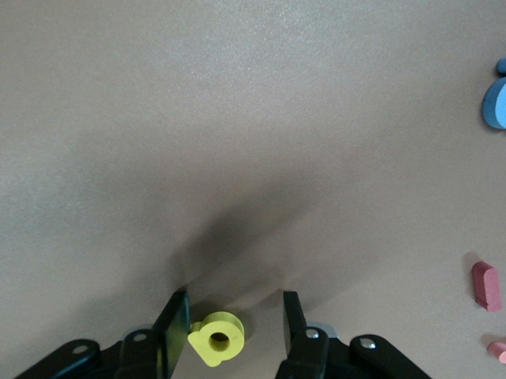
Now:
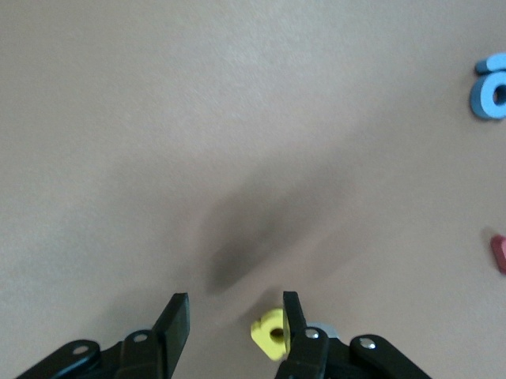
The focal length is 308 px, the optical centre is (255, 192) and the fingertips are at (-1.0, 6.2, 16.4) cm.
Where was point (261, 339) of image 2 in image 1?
[198, 344]
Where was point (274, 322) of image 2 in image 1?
[216, 325]
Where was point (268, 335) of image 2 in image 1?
[207, 339]
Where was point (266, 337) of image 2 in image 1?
[205, 342]
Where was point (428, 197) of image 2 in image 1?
[415, 210]
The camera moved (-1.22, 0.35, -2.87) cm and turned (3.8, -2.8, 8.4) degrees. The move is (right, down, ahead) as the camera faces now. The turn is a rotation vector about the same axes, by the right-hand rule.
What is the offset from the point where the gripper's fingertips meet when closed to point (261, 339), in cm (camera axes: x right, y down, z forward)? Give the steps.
Same point in image 1: (198, 344)
Lens distortion: small
Without the rotation = (198, 344) rotated by (-3.8, 2.8, -8.4) degrees = (237, 375)
Disparity in y = 375 - 339 = 36 px
Pixels from centre = 375 - 192 = 183 px
Depth = (focal length · move down - pixels from centre · move ahead) / disparity = (308 · 0.35 - 183 · (-2.87)) / 36 = (107.8 - (-525.21)) / 36 = 633.01 / 36 = 17.6 cm
Right of the camera = (x - centre x) · depth / focal length = (261 - 255) · 17.6 / 308 = 0.3 cm
Down from the camera = (y - centre y) · depth / focal length = (339 - 192) · 17.6 / 308 = 8.4 cm
From the fingertips = (right, down, depth) - fingertips = (0.3, 8.4, 17.6) - (-1.0, 6.2, 16.4) = (1.3, 2.2, 1.2) cm
Between the fingers? no
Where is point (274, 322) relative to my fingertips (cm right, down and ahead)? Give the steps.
Same point in image 1: (216, 325)
Lens distortion: small
Without the rotation = (216, 325) rotated by (-3.8, 2.8, -8.4) degrees = (252, 353)
Disparity in y = 353 - 322 = 31 px
Pixels from centre = 353 - 192 = 161 px
Depth = (focal length · move down - pixels from centre · move ahead) / disparity = (308 · 0.35 - 161 · (-2.87)) / 31 = (107.8 - (-462.07)) / 31 = 569.87 / 31 = 18.4 cm
Right of the camera = (x - centre x) · depth / focal length = (274 - 255) · 18.4 / 308 = 1.1 cm
Down from the camera = (y - centre y) · depth / focal length = (322 - 192) · 18.4 / 308 = 7.8 cm
From the fingertips = (right, down, depth) - fingertips = (1.1, 7.8, 18.4) - (-1.0, 6.2, 16.4) = (2.1, 1.6, 2.0) cm
Between the fingers? no
